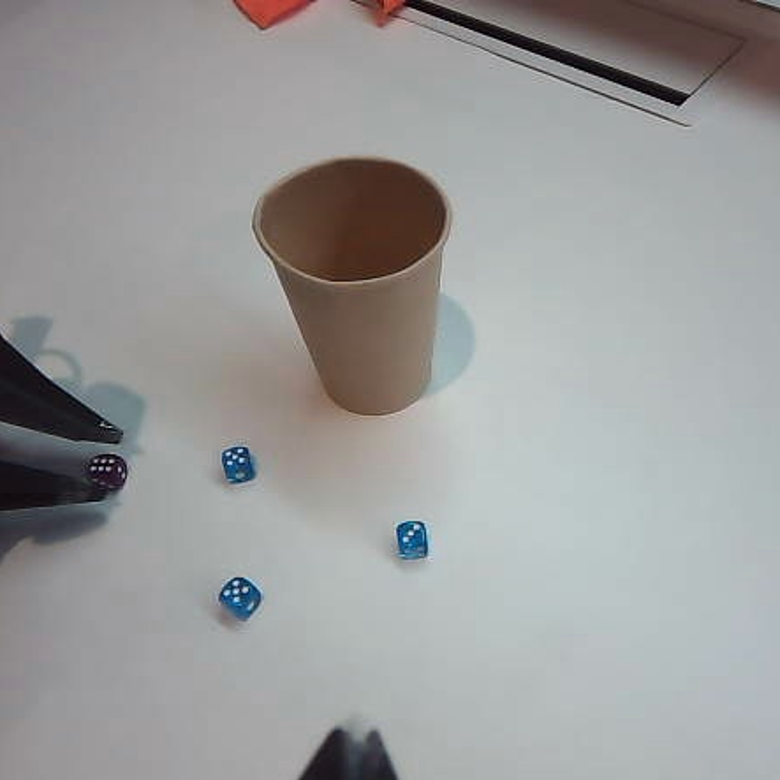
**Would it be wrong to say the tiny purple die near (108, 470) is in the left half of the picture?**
no

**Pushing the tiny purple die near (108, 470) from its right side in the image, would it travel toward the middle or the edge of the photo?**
the edge

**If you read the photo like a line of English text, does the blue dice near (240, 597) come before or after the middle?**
before

